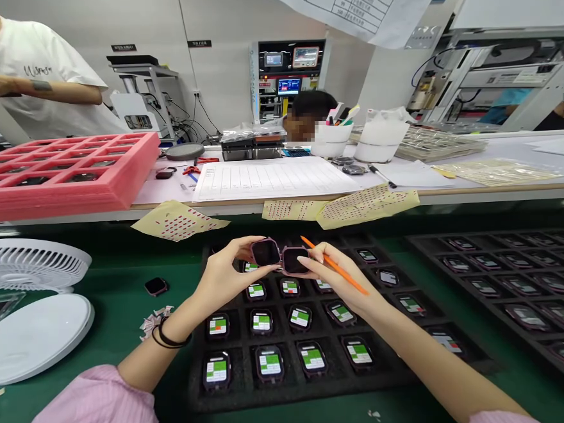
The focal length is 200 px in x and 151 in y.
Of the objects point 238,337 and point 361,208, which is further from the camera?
point 361,208

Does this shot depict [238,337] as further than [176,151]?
No

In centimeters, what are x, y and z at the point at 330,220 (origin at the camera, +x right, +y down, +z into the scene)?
(9.5, 2.5, 44.5)

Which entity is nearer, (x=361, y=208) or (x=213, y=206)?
(x=213, y=206)

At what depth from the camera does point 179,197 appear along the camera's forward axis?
35.4 cm

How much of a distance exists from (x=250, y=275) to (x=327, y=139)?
48.3 centimetres

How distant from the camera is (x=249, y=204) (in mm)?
364

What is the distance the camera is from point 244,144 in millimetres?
510

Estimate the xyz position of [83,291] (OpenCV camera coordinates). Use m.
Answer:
(-0.424, 0.229, 0.379)

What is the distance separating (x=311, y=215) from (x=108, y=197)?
0.345 metres

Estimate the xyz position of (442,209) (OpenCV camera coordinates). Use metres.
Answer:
(0.990, -0.020, 1.470)

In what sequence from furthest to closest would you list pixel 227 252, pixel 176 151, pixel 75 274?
pixel 176 151
pixel 75 274
pixel 227 252

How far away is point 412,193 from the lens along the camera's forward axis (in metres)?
0.415

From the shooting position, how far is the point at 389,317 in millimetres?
256

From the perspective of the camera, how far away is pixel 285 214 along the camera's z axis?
40.5 centimetres

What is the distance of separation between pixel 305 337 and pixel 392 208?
0.340 m

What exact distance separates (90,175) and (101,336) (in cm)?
38.2

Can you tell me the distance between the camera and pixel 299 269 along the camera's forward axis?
29.9 centimetres

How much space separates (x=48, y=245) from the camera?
0.914 ft

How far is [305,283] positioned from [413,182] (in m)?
0.337

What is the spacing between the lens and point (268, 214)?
0.394 meters

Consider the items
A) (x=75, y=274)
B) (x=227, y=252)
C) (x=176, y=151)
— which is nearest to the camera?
(x=227, y=252)

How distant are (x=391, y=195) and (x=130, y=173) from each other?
47.3 cm
